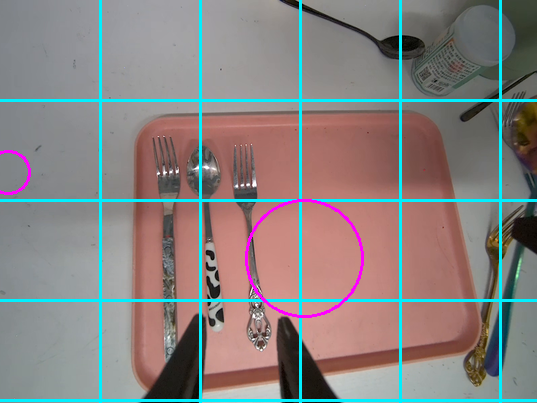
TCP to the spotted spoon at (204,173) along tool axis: 17.0 cm
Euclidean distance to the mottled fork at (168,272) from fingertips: 16.0 cm
